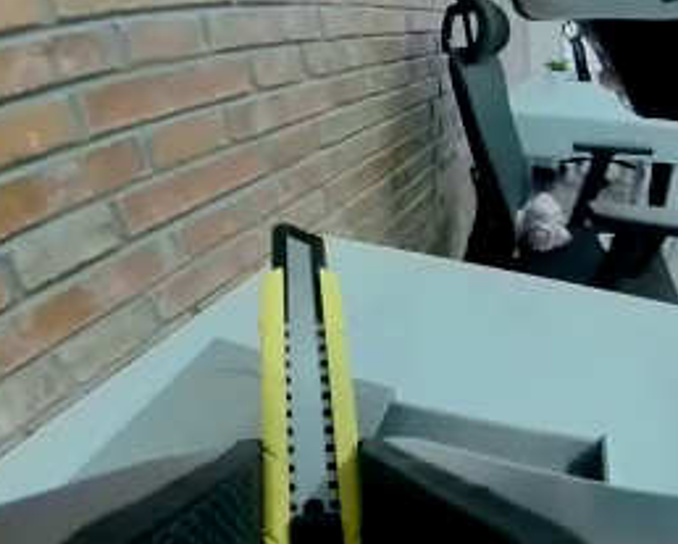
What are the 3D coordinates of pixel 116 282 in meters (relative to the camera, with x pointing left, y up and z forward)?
(0.234, -0.013, 0.383)

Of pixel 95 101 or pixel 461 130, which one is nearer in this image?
pixel 95 101

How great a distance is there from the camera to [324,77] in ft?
1.977

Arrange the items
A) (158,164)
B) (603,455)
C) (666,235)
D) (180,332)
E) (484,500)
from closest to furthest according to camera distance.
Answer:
(484,500) < (603,455) < (158,164) < (180,332) < (666,235)

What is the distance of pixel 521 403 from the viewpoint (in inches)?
12.64

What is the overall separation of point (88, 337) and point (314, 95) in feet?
1.545

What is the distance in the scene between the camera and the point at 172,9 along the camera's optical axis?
359 mm

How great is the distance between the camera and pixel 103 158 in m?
0.342

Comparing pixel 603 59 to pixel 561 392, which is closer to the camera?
pixel 603 59

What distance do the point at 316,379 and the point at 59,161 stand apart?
34.1 cm

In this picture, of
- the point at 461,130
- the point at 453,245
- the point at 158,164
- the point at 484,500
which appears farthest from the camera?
the point at 453,245

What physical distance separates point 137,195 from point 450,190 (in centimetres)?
105.0

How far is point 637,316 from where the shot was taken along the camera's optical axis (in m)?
0.388

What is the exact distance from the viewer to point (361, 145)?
73.6cm

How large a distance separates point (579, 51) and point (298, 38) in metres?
2.757

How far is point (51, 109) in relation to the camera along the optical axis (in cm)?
28.6

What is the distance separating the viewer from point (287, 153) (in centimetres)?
56.7

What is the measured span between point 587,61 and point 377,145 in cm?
255.8

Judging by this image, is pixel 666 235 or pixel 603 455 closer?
pixel 603 455

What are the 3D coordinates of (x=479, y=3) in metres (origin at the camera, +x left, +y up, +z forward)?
(-0.292, 0.534, 0.687)

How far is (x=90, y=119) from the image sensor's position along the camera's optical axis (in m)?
0.321

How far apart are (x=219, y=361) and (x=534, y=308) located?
338 mm

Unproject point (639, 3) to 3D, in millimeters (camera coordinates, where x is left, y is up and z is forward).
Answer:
(-108, 92, 106)
